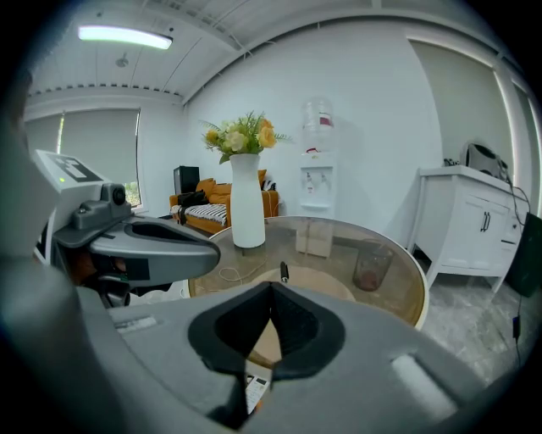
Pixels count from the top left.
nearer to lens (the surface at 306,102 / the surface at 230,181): surface at 306,102
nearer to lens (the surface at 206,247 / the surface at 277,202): surface at 206,247
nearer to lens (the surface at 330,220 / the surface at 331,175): surface at 330,220
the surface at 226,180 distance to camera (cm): 192.8
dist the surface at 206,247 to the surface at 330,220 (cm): 57.1
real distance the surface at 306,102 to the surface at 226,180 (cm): 153.1
